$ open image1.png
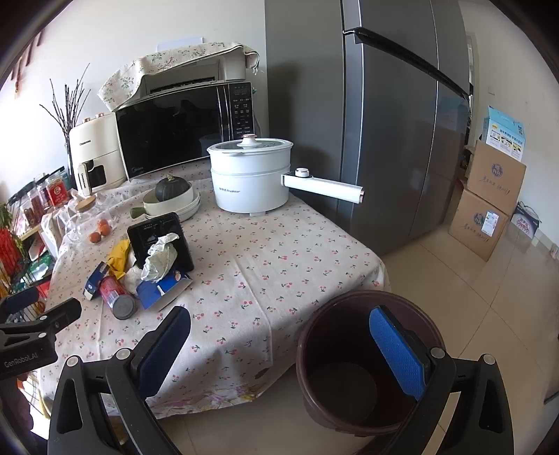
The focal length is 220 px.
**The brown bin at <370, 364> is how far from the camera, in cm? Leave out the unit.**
45.7

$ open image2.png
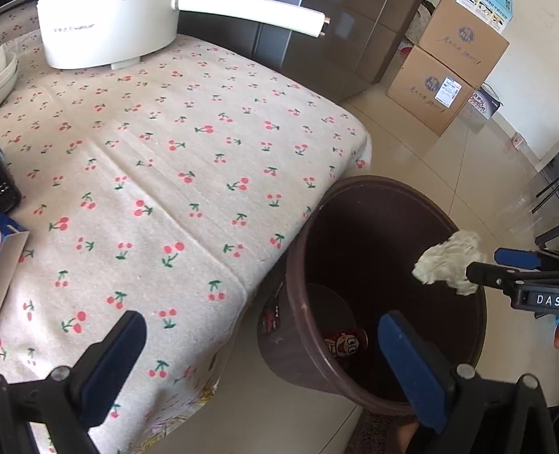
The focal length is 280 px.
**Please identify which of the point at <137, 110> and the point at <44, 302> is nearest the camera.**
point at <44, 302>

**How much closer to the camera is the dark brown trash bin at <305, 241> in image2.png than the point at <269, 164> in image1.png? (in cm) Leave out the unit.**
26.2

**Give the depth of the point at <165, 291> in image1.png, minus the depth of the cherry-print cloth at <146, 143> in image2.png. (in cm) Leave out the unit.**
10.3

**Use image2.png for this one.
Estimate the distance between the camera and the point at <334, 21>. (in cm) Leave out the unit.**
44.8

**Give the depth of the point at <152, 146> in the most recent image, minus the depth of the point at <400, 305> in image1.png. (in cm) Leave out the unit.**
-13.7

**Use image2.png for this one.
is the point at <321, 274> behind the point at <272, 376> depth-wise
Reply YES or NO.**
YES

